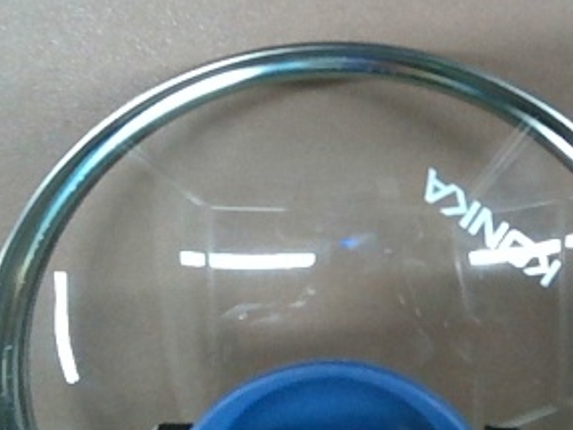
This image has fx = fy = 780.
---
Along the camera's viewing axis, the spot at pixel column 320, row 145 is 0.194 m out.
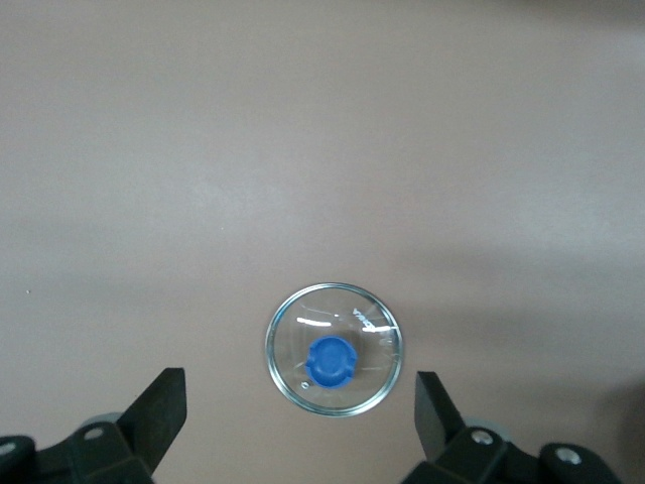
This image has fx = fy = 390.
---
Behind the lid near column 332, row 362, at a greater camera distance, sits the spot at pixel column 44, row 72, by 0.075 m.
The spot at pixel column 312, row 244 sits 0.493 m from the camera.
